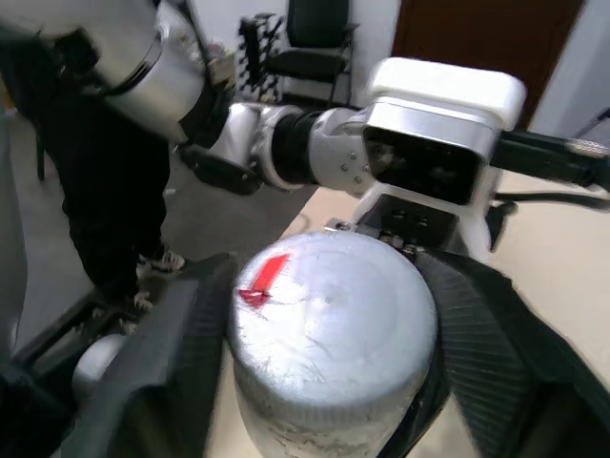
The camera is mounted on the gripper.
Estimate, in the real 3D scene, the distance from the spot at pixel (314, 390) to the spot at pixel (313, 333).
around 1.1 centimeters

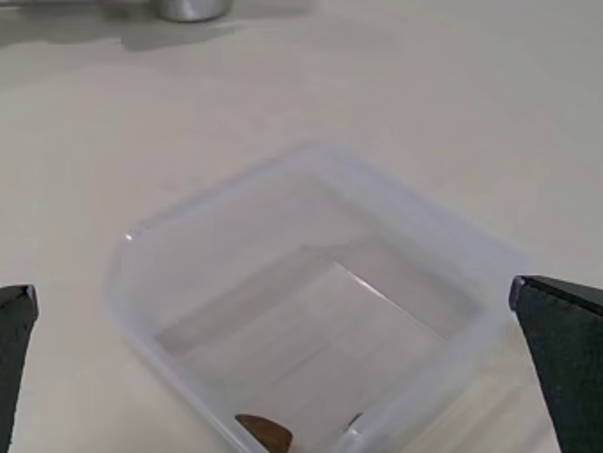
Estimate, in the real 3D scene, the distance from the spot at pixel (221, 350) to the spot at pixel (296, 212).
around 8.0 centimeters

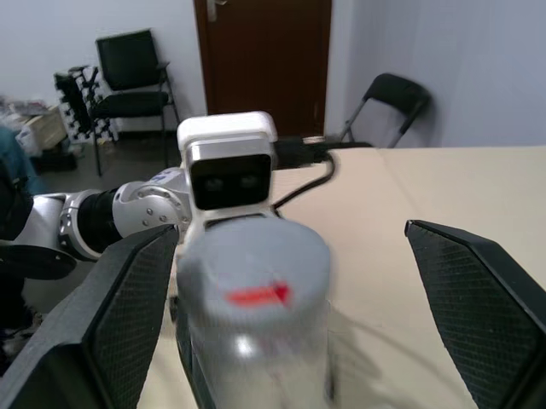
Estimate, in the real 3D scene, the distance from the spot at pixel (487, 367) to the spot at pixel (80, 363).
around 7.8 centimeters

